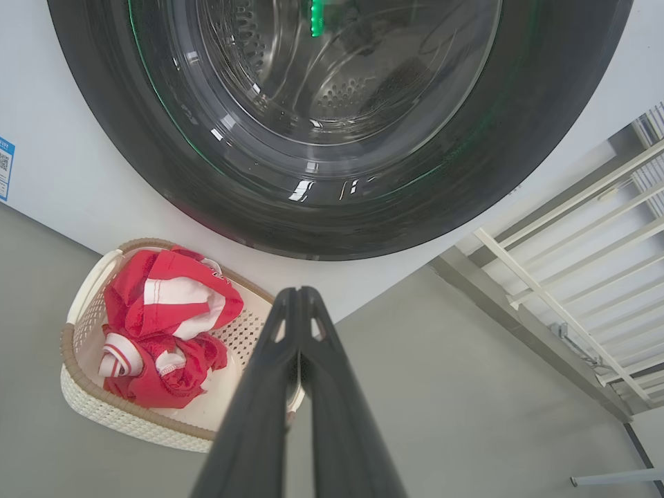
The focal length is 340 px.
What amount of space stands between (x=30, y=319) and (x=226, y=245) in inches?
10.61

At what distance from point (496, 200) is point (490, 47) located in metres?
0.151

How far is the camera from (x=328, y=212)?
1.404ft

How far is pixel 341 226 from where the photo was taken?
1.417 feet

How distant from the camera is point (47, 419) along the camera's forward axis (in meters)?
0.345

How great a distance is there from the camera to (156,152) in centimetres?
36.7

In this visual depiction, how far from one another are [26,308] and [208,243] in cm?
24.7

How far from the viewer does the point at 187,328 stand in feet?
1.390

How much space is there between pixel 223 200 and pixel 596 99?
15.66 inches

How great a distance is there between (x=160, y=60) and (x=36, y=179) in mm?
240

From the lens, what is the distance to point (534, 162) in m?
0.354

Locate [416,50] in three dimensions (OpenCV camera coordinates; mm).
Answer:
(88, -209, 366)

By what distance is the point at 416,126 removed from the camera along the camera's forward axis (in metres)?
0.396

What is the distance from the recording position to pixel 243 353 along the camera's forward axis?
1.827 ft

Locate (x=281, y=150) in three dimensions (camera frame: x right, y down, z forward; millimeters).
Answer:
(-63, -124, 421)

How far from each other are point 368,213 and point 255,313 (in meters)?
0.251

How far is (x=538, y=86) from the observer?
1.076 feet

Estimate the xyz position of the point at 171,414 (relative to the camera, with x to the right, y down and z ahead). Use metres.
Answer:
(-0.224, 0.232, 0.437)
